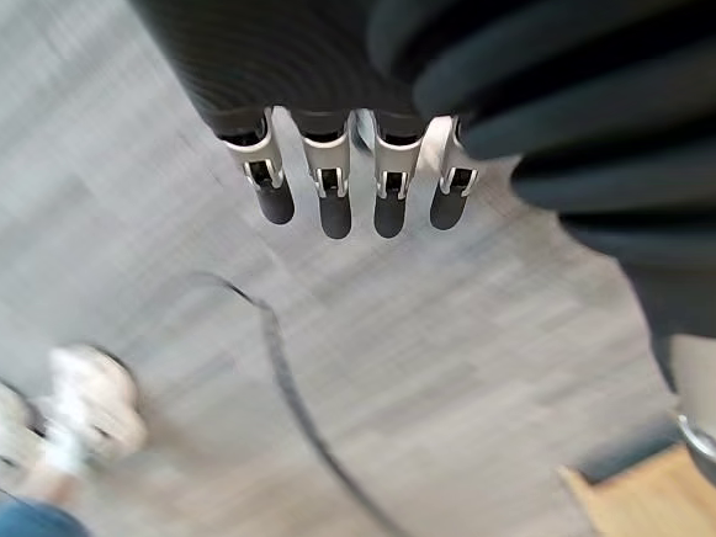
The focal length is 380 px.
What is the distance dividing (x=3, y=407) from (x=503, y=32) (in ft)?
2.99

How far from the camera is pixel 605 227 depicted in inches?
2.75

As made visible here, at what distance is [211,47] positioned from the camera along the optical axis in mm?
75

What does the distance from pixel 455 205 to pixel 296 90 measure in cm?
11.0

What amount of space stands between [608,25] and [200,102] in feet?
0.27

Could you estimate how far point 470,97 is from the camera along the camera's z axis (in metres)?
0.06

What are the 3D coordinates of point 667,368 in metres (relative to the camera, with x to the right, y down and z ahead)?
(0.072, 0.024, 0.088)

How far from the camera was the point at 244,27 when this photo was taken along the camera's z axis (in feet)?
0.23

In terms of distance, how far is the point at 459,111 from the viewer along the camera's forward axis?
6.9 cm

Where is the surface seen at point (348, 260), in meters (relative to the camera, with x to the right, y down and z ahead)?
(-0.015, -0.012, 0.616)

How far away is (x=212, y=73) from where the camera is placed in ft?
0.27

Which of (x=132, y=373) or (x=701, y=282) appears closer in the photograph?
(x=701, y=282)

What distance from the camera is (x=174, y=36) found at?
0.07m

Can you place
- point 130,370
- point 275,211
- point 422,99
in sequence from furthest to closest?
point 130,370
point 275,211
point 422,99

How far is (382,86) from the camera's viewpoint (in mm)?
80

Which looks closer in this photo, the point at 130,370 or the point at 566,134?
the point at 566,134

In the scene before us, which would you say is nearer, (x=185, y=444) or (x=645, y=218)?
(x=645, y=218)

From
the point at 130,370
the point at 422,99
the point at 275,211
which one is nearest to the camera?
the point at 422,99

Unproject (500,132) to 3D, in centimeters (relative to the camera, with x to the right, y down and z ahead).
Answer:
(2.4, -2.2, 6.6)

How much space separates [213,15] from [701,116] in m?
0.07

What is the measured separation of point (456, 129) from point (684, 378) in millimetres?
75

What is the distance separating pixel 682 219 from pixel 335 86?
0.214ft

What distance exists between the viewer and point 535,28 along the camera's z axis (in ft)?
0.16
